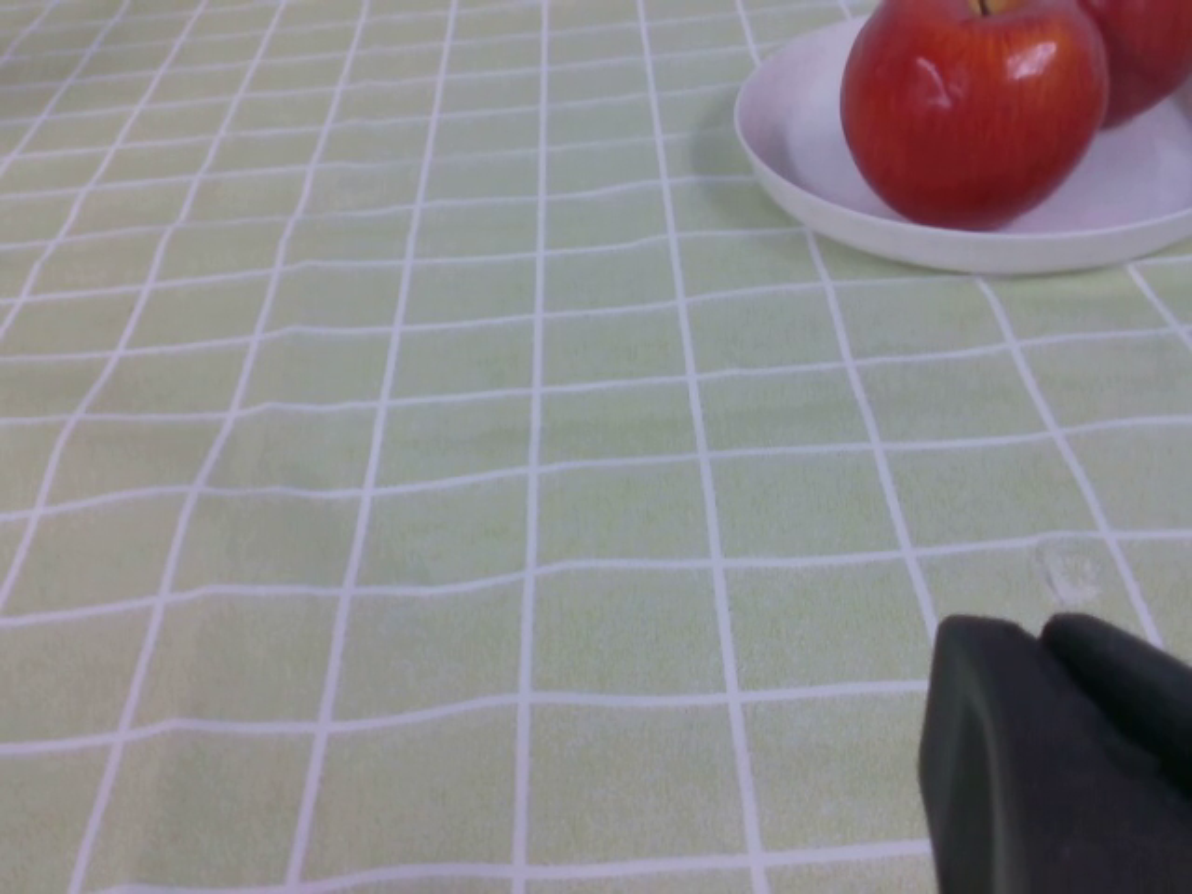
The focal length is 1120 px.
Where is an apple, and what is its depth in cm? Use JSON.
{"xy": [975, 101], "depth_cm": 33.2}
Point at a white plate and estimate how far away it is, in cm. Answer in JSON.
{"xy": [1124, 205], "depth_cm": 37.6}
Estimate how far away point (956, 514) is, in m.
0.28
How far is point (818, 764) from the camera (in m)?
0.24
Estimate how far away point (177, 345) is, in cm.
37.3
